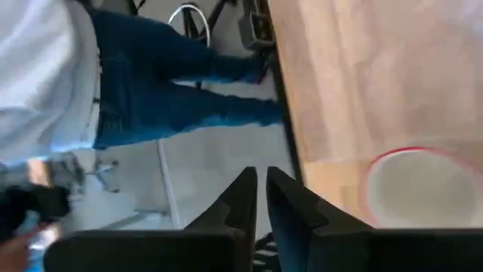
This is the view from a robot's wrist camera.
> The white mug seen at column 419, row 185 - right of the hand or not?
yes
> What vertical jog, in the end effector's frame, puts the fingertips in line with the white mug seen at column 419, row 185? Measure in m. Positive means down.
0.090
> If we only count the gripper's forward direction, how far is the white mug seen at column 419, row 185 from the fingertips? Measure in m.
0.139
